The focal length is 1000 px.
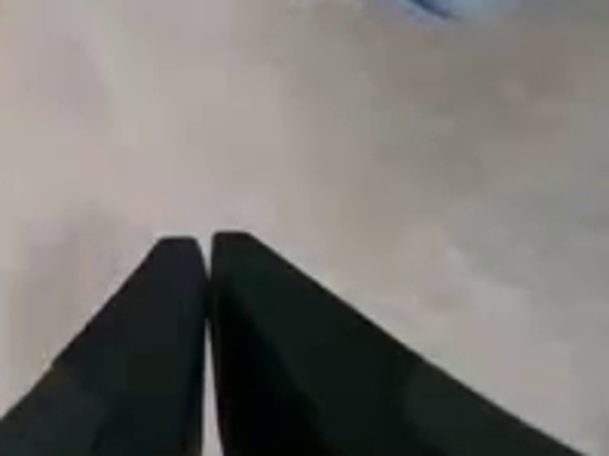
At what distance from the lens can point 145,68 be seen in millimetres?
258

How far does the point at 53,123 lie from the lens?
0.265 metres

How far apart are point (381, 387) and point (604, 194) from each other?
118 mm

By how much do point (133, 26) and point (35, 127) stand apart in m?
0.039

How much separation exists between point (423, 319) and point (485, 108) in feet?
0.146

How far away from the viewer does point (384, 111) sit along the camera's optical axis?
212mm

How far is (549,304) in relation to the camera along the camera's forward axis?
0.176 meters

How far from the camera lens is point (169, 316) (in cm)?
8.2

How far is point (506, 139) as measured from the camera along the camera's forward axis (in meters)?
0.195

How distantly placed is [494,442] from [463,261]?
0.122m

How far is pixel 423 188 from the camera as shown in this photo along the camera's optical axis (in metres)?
0.198

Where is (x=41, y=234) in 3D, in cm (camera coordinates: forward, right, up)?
(24.5, -6.6, -0.2)

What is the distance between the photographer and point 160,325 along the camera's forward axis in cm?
8.0

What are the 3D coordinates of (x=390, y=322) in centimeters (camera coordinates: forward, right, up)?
(18.8, 1.4, -1.7)

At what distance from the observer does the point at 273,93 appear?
9.08 inches

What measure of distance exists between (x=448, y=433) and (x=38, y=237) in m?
0.194

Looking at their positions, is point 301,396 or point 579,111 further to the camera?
point 579,111

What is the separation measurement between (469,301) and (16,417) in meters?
0.127

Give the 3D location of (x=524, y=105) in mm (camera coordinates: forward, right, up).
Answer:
(197, 41, 24)

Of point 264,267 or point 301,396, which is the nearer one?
point 301,396

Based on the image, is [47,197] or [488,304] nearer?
[488,304]

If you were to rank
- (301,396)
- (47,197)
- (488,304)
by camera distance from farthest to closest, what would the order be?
(47,197) > (488,304) > (301,396)

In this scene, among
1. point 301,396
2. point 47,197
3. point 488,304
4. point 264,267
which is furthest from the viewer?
point 47,197
